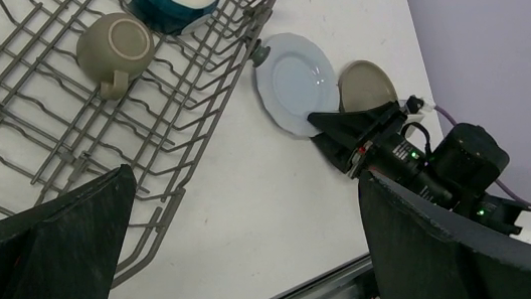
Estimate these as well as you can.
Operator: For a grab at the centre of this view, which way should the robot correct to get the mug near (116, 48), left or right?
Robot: left
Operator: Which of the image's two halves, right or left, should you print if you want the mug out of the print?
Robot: right
